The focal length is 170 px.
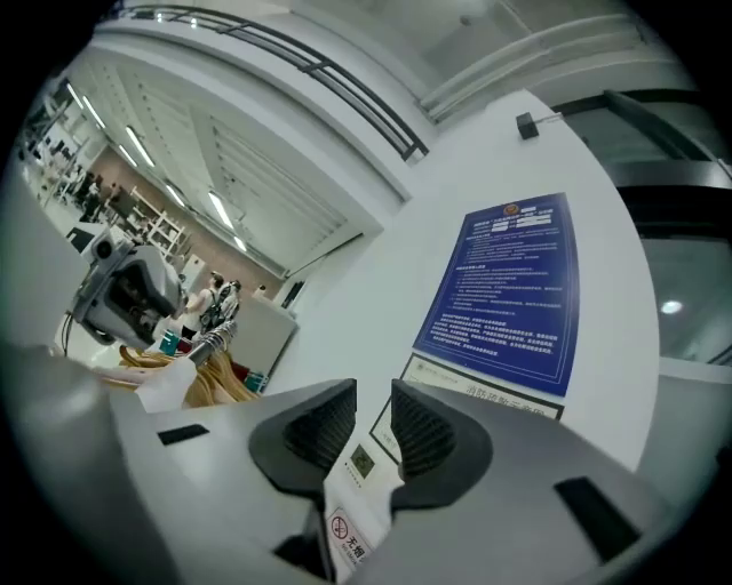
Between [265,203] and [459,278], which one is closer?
[459,278]

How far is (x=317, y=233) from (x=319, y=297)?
1.33 m

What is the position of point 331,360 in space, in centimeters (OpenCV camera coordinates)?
(-15.3, 25.5, 63.1)

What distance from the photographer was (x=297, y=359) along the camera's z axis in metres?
0.91

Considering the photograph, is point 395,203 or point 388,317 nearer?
point 388,317

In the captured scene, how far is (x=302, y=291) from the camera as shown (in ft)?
6.73

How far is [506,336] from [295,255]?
3.89 meters

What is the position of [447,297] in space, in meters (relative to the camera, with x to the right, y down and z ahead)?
(0.181, 0.008, 0.390)

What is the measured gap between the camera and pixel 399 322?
47.1 centimetres

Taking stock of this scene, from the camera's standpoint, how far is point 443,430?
6.1 cm

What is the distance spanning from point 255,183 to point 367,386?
2.50 meters

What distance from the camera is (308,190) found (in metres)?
1.49

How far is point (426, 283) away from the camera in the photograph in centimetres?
48.0

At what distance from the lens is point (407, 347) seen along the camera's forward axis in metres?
0.40

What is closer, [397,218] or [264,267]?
[397,218]

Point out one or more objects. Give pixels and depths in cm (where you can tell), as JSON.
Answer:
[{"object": "clothes rack", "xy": [212, 337]}, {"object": "blue notice", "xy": [503, 286], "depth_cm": 29.3}]

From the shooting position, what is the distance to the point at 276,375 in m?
1.08

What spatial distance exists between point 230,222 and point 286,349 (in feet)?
8.67
